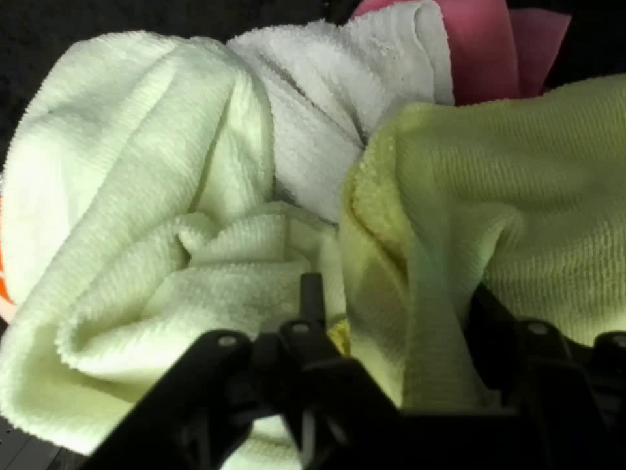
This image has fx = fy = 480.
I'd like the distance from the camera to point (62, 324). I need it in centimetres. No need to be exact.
16

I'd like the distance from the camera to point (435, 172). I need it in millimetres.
157

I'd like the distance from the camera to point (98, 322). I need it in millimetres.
162

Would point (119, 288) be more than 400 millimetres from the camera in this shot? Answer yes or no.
no

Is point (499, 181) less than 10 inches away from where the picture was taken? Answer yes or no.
yes

